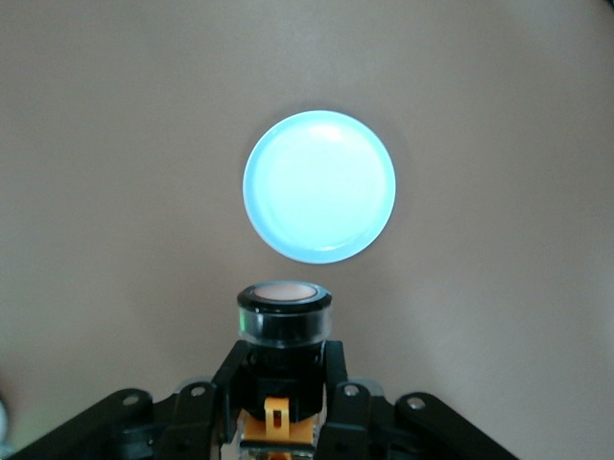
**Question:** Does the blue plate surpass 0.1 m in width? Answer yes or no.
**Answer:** yes

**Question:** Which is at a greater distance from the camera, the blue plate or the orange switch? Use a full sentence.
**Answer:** Of the blue plate and the orange switch, the one sitting further away is the blue plate.

